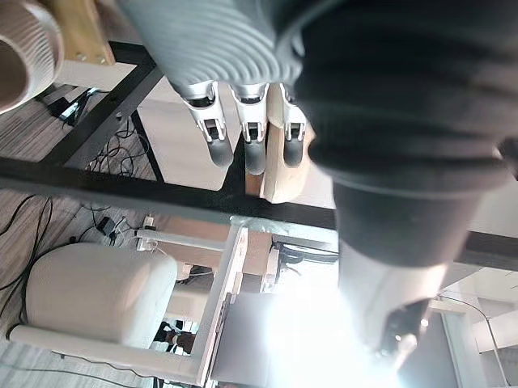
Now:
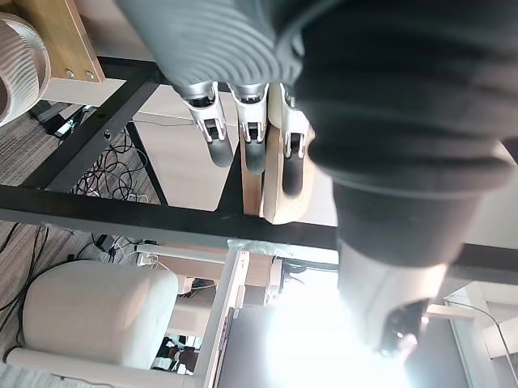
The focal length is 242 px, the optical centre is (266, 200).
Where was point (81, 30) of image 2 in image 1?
[94, 15]
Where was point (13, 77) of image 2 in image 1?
[33, 58]
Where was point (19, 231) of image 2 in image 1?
[23, 212]
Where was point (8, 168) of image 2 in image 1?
[14, 149]
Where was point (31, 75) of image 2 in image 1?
[47, 57]
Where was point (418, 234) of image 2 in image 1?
on the gripper
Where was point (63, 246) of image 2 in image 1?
[65, 228]
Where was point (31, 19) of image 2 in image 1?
[48, 2]
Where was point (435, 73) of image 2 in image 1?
on the gripper
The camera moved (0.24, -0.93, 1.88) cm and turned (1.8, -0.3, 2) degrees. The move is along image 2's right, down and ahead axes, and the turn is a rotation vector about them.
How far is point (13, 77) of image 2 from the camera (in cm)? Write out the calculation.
Same point in image 1: (33, 58)
Lens distortion: too large to triangulate
Estimated depth ≈ 26.3 cm
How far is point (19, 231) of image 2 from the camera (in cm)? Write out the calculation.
Same point in image 1: (23, 212)
Lens distortion: small
Corrected for the turn = (23, 212) rotated by (-1.8, 0.3, -2) degrees = (26, 228)
Disparity in x = 26 − 19 = 7 px, too small to triangulate
Estimated depth ≈ 76.1 cm
